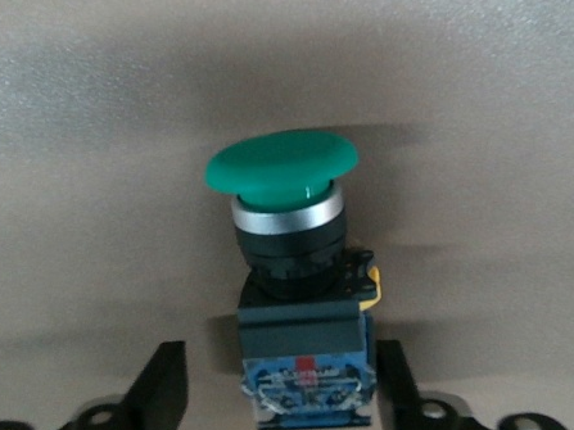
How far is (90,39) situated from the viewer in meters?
0.143

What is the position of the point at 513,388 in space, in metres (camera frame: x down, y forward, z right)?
(0.056, 0.159, 0.073)

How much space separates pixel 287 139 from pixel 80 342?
0.353 feet

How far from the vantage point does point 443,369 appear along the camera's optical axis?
16.1 cm

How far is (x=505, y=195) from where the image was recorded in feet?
0.456

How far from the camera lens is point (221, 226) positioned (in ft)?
0.512

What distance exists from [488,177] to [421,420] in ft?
0.222

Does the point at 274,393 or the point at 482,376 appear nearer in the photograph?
the point at 274,393

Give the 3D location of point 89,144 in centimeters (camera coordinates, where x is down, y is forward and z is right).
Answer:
(-2.2, 15.4, -6.0)

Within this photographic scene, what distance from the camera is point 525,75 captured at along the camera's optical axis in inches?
5.00

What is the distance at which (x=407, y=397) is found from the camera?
124 millimetres

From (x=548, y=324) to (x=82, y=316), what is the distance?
5.99 inches

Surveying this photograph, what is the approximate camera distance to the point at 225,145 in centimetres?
14.7

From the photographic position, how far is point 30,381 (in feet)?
0.620

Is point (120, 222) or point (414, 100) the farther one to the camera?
point (120, 222)

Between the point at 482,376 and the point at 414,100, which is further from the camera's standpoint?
the point at 482,376

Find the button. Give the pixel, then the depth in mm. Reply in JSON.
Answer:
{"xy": [299, 258], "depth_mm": 124}

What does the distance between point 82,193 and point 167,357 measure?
0.189ft
